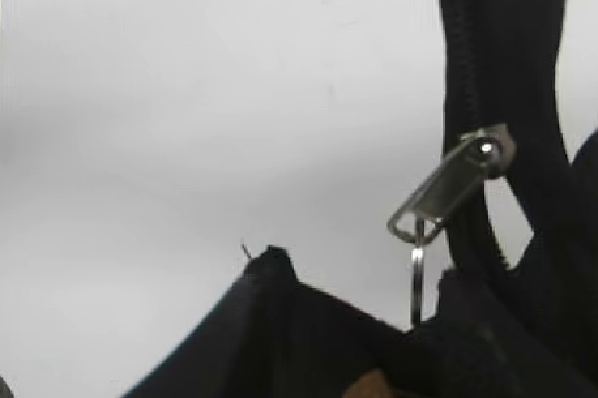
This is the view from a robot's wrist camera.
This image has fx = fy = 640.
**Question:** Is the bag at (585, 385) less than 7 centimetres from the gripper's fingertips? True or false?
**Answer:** True.

